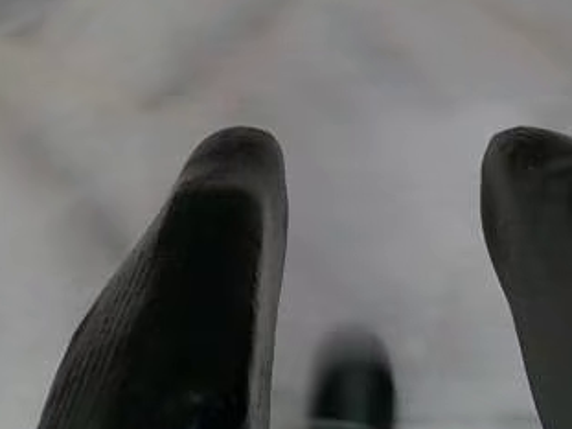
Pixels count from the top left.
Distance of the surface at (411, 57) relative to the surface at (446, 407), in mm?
Straight line: 336 millimeters.

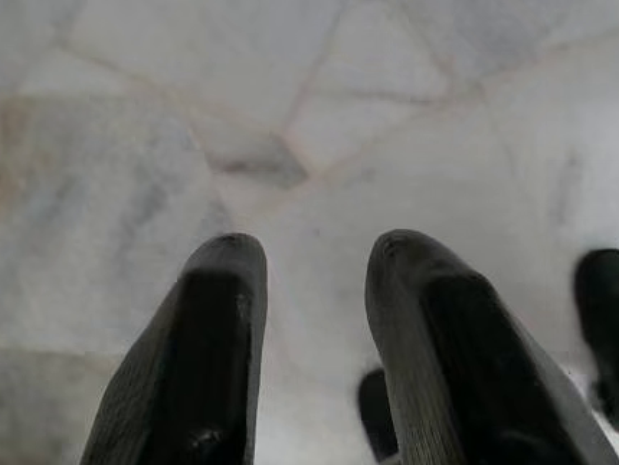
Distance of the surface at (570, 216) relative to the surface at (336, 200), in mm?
Straight line: 260 millimeters.

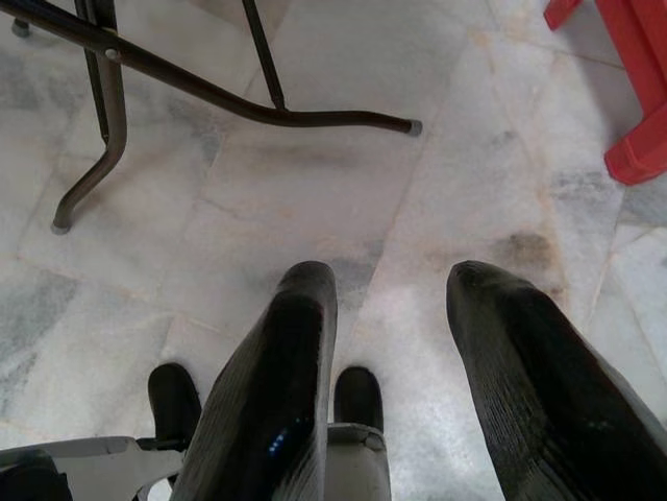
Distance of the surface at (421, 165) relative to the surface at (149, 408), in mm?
Straight line: 582 millimeters.

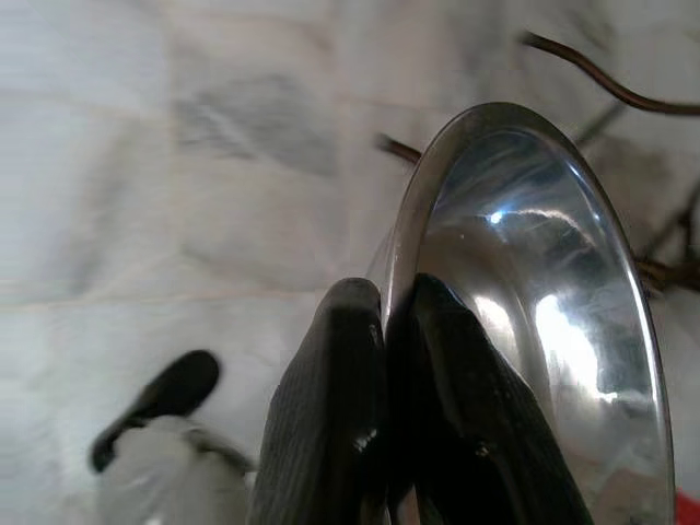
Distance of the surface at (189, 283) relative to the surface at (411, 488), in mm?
Straight line: 613 millimeters.

